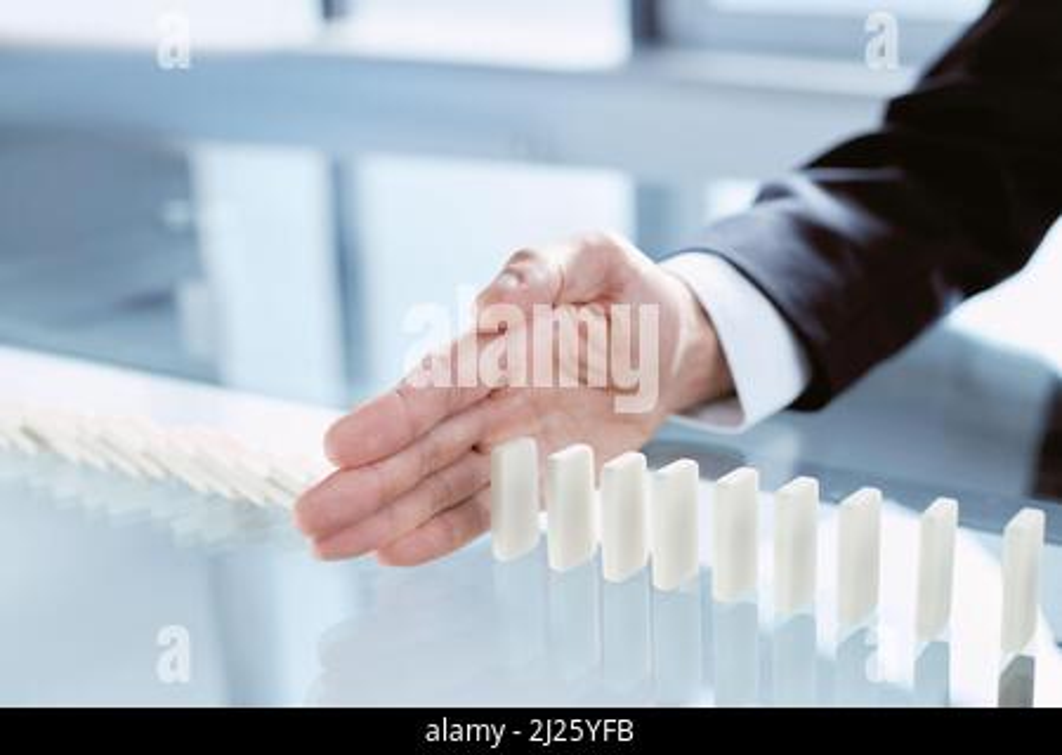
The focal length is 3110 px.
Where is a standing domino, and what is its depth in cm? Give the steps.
Position in the image: (1020, 579)
Edge pixels: (1015, 652), (1027, 510)
Size in pixels = √((1027 - 1015)² + (652 - 510)²) = 143 px
Actual size ≈ 4.9 cm
Distance = focal length · actual size / size in pixels = 3110 · 4.9 / 143 = 106.6 cm
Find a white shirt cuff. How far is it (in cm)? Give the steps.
Position in the image: (744, 343)
Edge pixels: (706, 253), (770, 414)
Size in pixels = √((770 - 706)² + (414 - 253)²) = 173 px
Actual size ≈ 7.6 cm
Distance = focal length · actual size / size in pixels = 3110 · 7.6 / 173 = 136.6 cm
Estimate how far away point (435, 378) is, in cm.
118.6
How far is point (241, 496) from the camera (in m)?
1.205
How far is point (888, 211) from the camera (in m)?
1.466
